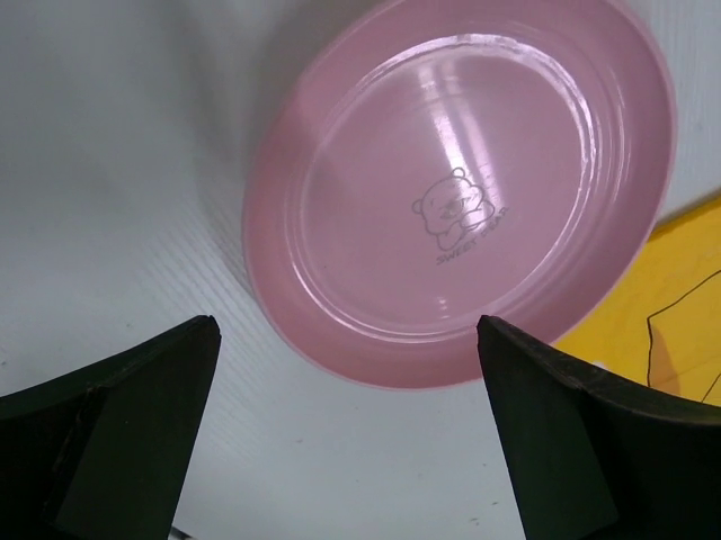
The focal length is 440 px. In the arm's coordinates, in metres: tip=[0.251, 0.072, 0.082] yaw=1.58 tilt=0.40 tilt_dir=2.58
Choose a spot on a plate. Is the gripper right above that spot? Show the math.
Plate: pixel (464, 163)
Going straight down, the gripper lands at: (317, 233)
Error right in the image ≈ 0.071 m
Error up in the image ≈ 0.029 m
Image right, in the arm's axes = (cos(yaw), sin(yaw)) = (cos(1.58), sin(1.58)) = (-0.009, 1.000)
Image up, in the arm's axes = (-sin(yaw), cos(yaw)) = (-1.000, -0.009)
Move = error right × image right + error up × image up = 0.071 × (-0.009, 1.000) + 0.029 × (-1.000, -0.009) = (-0.030, 0.071) m
Target = tip + move = (0.251, 0.072) + (-0.030, 0.071) = (0.221, 0.143) m
Distance to move = √((-0.030)² + 0.071²) = 0.077 m
Lined up (within 0.02 m)? 0.077 ≥ 0.02, so no
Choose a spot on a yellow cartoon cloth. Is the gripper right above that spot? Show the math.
Yellow cartoon cloth: pixel (655, 332)
Going straight down, the gripper lands at: (317, 233)
Error right in the image ≈ 0.231 m
Error up in the image ≈ -0.102 m
Image right, in the arm's axes = (cos(yaw), sin(yaw)) = (cos(1.58), sin(1.58)) = (-0.009, 1.000)
Image up, in the arm's axes = (-sin(yaw), cos(yaw)) = (-1.000, -0.009)
Move = error right × image right + error up × image up = 0.231 × (-0.009, 1.000) + (-0.102) × (-1.000, -0.009) = (0.100, 0.232) m
Target = tip + move = (0.251, 0.072) + (0.100, 0.232) = (0.351, 0.304) m
Distance to move = √(0.100² + 0.232²) = 0.253 m
Lined up (within 0.02 m)? 0.253 ≥ 0.02, so no
